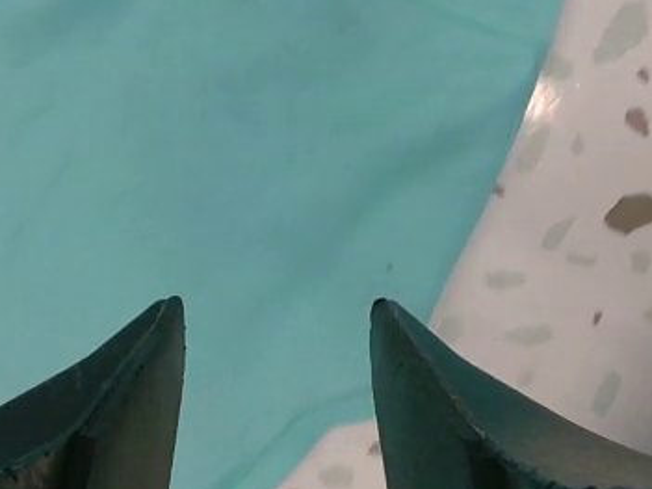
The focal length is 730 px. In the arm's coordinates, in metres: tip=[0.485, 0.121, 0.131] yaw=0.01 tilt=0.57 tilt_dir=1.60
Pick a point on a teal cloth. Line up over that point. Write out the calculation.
Teal cloth: pixel (47, 51)
Going straight down, the gripper lands at: (282, 181)
Error right in the image ≈ -0.081 m
Error up in the image ≈ 0.046 m
Image right, in the arm's axes = (cos(yaw), sin(yaw)) = (cos(0.01), sin(0.01)) = (1.000, 0.010)
Image up, in the arm's axes = (-sin(yaw), cos(yaw)) = (-0.010, 1.000)
Move = error right × image right + error up × image up = -0.081 × (1.000, 0.010) + 0.046 × (-0.010, 1.000) = (-0.081, 0.045) m
New position = tip + move = (0.485, 0.121) + (-0.081, 0.045) = (0.404, 0.166) m
Length of the move = √((-0.081)² + 0.045²) = 0.093 m
Lined up to begin with (within 0.02 m)? 0.093 ≥ 0.02, so no
